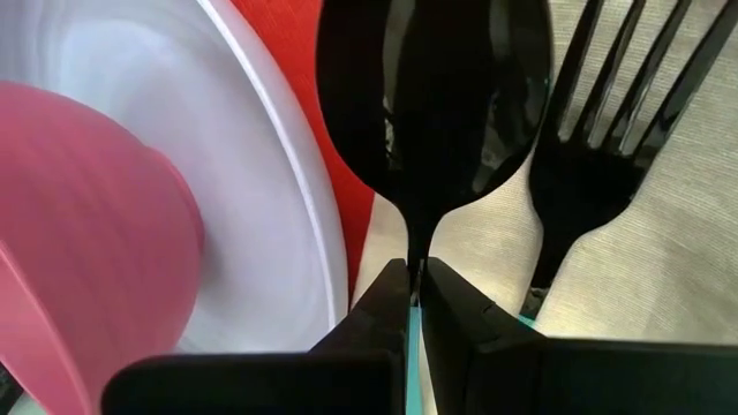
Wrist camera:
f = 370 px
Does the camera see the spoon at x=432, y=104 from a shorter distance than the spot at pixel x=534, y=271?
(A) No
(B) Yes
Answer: (B)
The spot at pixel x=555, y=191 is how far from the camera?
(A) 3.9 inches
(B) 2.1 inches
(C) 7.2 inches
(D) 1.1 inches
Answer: (A)
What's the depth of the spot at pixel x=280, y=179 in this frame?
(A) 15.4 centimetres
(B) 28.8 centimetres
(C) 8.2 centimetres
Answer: (A)
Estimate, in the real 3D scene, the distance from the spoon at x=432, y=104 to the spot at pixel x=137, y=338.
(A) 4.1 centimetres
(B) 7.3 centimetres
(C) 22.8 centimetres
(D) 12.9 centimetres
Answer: (D)
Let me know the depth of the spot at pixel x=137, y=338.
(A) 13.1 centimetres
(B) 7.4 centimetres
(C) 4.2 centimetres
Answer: (A)
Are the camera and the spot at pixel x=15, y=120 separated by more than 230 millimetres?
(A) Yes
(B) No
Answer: (B)
